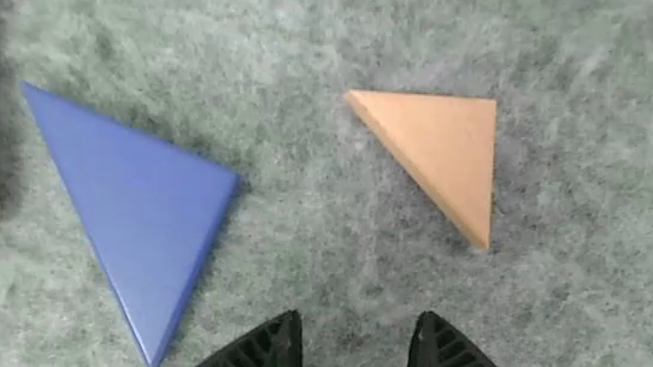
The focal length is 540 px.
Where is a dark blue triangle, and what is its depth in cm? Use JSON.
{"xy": [134, 202], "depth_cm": 11.5}
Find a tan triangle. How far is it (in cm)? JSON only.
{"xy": [442, 154], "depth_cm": 12.2}
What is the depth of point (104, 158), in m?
0.113
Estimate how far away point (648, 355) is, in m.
0.141
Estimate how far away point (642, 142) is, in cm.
13.7
